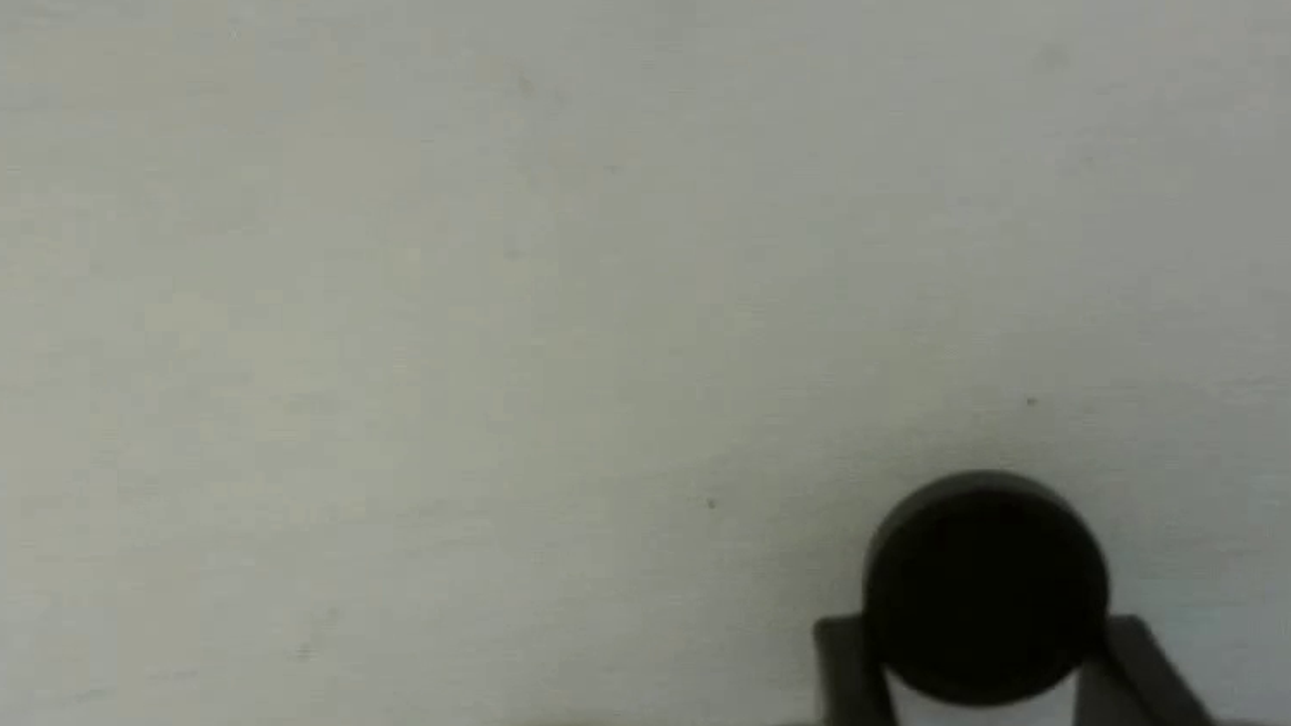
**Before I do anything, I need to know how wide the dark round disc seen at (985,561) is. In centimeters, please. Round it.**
3 cm, roughly.

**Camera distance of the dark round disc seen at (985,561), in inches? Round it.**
Its depth is about 7 in.

